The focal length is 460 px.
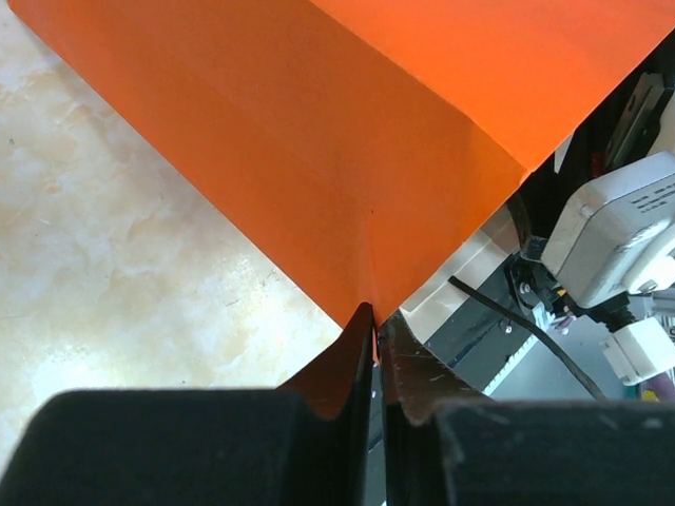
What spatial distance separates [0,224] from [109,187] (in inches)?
2.16

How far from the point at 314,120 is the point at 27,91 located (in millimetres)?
219

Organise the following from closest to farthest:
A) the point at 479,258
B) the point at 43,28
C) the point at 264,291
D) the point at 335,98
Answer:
1. the point at 335,98
2. the point at 43,28
3. the point at 264,291
4. the point at 479,258

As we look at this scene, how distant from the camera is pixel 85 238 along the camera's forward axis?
27.1 cm

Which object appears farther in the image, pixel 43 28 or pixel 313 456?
pixel 43 28

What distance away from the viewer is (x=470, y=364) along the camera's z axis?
47.1 cm

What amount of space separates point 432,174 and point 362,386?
4.5 cm

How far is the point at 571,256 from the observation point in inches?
5.61

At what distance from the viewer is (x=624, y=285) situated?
5.31 inches

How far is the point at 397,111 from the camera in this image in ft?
0.300

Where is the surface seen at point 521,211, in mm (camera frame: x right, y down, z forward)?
(94, -21, 225)

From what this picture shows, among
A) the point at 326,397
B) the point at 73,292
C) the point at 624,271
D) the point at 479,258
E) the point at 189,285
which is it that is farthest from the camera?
the point at 479,258

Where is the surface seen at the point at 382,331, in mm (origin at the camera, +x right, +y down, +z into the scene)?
(12, 20, 118)

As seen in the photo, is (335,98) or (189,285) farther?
(189,285)

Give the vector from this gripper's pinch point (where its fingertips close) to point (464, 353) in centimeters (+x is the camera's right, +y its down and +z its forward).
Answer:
(12.0, 8.6, 31.8)

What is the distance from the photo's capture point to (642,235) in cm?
12.0

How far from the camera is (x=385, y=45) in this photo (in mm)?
88

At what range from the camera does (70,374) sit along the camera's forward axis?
26.8 centimetres

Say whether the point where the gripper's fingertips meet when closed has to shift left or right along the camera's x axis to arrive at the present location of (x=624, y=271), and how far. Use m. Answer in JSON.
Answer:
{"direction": "right", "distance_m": 0.074}

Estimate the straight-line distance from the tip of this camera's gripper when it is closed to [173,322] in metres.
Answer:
0.193

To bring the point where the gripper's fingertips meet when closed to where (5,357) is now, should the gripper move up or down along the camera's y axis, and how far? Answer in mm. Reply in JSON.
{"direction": "down", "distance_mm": 35}

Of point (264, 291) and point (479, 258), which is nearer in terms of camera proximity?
point (264, 291)

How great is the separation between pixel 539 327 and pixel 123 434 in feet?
1.938

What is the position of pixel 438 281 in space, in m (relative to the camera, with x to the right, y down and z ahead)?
(0.099, 0.028, 0.440)

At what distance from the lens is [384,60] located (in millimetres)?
88

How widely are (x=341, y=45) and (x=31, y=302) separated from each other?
24.1cm

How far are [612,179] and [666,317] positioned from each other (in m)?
0.867
